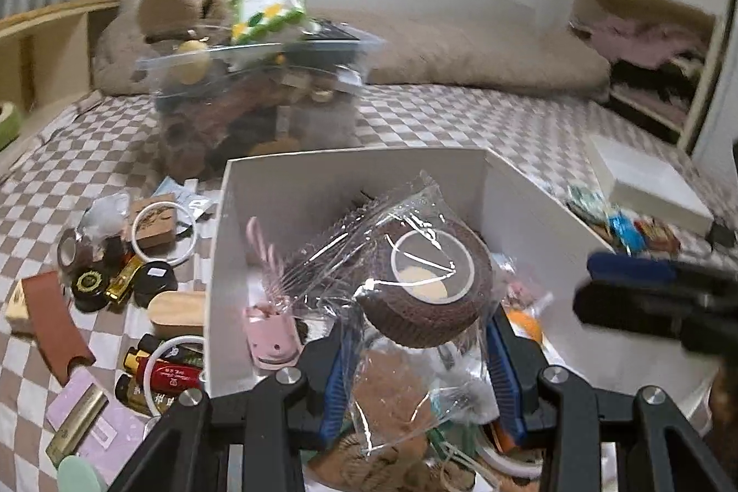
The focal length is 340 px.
the plastic-wrapped brown tape roll located at column 429, row 288-the white box located at column 634, row 192 closer to camera ... The plastic-wrapped brown tape roll.
the plastic-wrapped brown tape roll located at column 429, row 288 width ... 40 millimeters.
